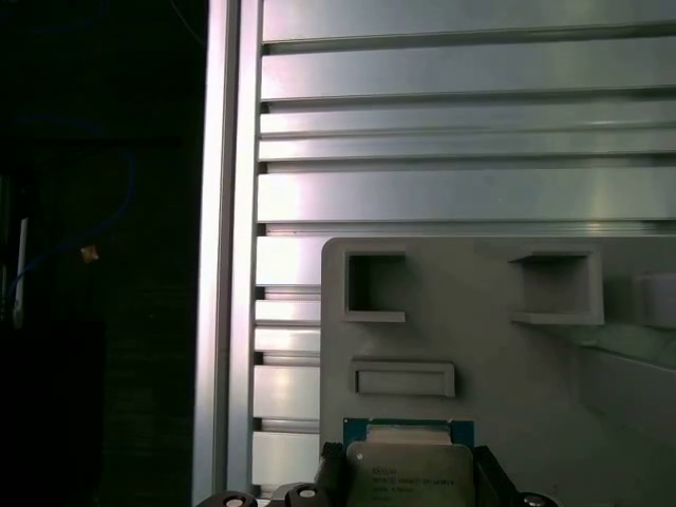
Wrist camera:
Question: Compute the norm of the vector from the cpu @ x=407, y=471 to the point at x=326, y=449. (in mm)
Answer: 31 mm.

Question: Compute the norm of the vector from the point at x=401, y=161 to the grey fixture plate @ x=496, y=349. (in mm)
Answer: 125 mm.

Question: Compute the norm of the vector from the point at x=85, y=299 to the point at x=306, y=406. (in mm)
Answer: 1179 mm.

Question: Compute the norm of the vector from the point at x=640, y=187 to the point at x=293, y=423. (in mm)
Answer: 252 mm.

